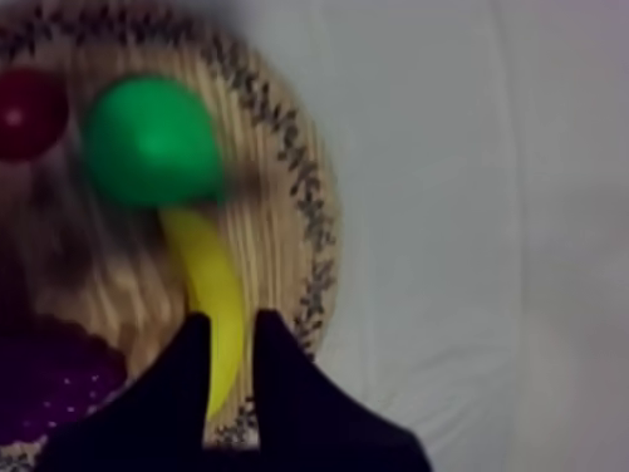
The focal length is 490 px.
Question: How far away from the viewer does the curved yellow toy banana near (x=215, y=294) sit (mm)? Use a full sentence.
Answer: The camera is separated from the curved yellow toy banana near (x=215, y=294) by 251 mm.

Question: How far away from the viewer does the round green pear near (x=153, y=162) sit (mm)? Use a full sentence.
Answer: The camera is separated from the round green pear near (x=153, y=162) by 211 mm.

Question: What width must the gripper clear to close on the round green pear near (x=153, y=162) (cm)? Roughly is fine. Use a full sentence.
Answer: The estimated width of the round green pear near (x=153, y=162) is 6 cm.

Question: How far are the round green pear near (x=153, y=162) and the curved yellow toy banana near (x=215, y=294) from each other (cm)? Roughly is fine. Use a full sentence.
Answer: From the round green pear near (x=153, y=162) to the curved yellow toy banana near (x=215, y=294) it is 8 cm.

